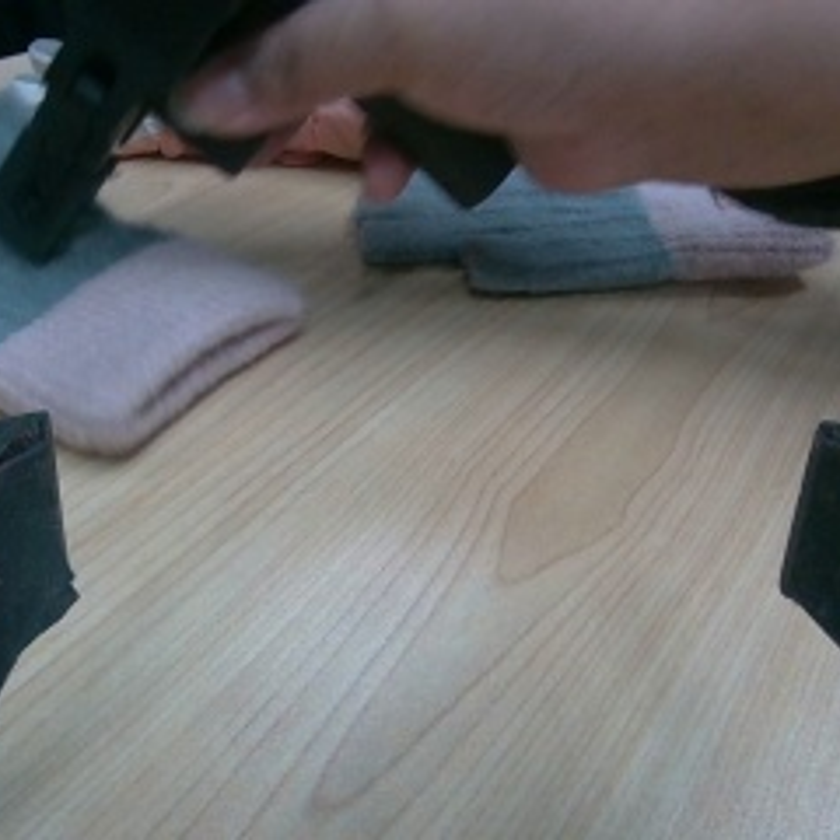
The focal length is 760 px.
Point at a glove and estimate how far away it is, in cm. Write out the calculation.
Pixel: (540, 243)
Endpoints: (358, 232), (824, 232)
Apparent size = 824 − 358 = 466 px
Physical size ≈ 15.4 cm
Depth = focal length × physical size ÷ apparent size = 760 × 15.4 ÷ 466 = 25.1 cm
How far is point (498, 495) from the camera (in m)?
0.179
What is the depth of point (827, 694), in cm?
13.8
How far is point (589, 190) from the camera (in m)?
0.203
